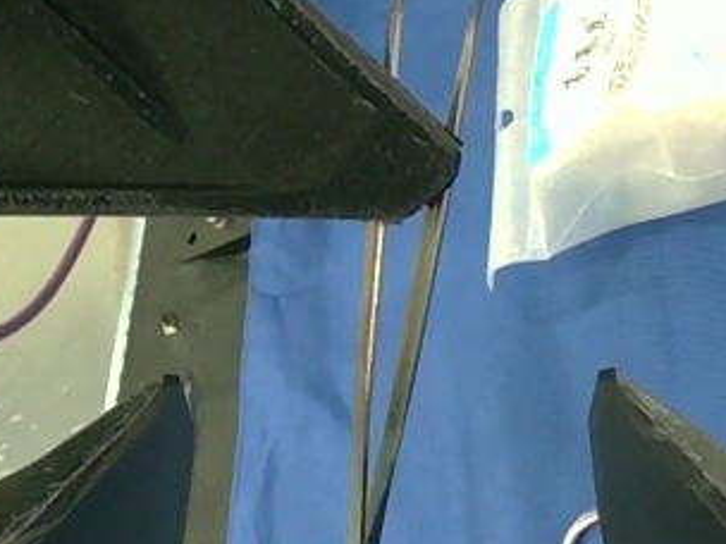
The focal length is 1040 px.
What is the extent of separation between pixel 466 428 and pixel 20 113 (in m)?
0.224

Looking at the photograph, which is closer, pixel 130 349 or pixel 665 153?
pixel 665 153

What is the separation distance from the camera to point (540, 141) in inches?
11.91

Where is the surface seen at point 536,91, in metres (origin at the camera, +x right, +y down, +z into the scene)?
(0.053, -0.055, 0.313)

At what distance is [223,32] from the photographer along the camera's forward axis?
0.432 feet

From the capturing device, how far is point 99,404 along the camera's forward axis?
48.8 cm

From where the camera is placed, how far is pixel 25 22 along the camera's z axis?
128 mm

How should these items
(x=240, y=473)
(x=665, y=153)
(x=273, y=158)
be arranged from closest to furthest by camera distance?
(x=273, y=158), (x=665, y=153), (x=240, y=473)

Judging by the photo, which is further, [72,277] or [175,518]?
[72,277]

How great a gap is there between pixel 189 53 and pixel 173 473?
55 mm

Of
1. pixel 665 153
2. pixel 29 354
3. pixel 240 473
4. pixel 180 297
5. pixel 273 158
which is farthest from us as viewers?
pixel 29 354

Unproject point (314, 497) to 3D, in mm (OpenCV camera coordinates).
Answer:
(-17, 80, 364)

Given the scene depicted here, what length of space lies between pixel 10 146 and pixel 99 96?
13 mm

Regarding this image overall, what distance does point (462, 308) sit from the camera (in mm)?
351

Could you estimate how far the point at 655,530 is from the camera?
111mm

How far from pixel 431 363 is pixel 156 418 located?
0.230 meters

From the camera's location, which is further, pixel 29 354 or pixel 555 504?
pixel 29 354

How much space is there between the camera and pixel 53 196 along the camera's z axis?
132 mm

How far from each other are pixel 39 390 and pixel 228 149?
1.421 ft

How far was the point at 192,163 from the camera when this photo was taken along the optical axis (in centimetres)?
13.4

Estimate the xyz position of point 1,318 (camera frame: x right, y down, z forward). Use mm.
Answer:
(-203, 26, 589)

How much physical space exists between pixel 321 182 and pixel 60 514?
5.8 cm

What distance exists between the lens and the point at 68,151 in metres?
0.133
